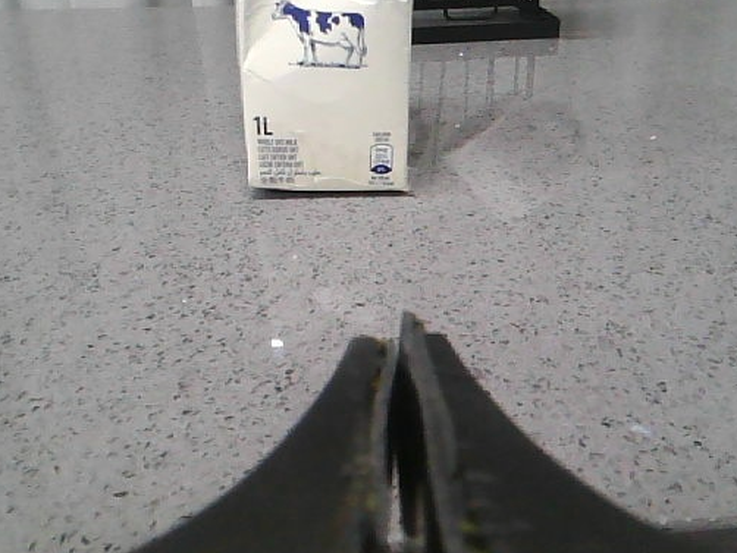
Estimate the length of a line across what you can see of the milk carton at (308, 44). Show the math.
Physical size ≈ 7.1 cm
Edge pixels: (238, 44), (408, 44)
Size in the image = 408 - 238 = 170 px
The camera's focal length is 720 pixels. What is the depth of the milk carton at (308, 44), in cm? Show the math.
Depth = focal length · physical size / size in the image = 720 · 7.1 / 170 = 30.1 cm
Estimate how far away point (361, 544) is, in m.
0.063
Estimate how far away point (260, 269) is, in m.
0.276
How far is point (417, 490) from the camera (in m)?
0.095
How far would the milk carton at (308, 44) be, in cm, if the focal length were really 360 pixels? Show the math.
Depth = focal length · physical size / size in the image = 360 · 7.1 / 170 = 15.0 cm
